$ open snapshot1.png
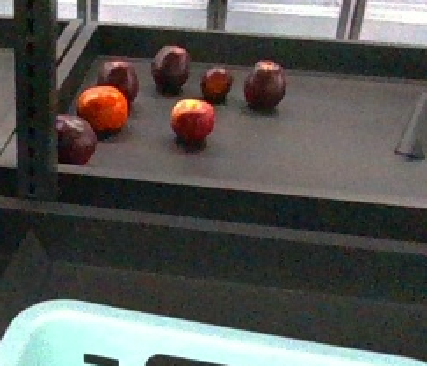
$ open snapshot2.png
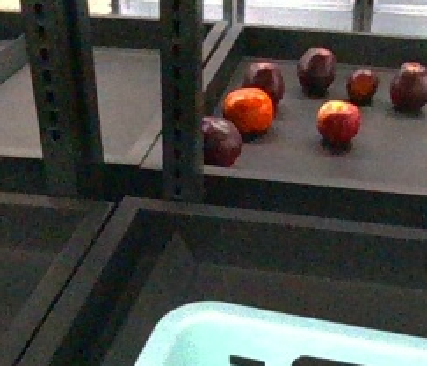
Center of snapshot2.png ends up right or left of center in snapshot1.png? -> left
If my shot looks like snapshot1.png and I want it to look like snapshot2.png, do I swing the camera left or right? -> left
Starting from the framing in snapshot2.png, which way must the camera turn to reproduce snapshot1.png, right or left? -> right
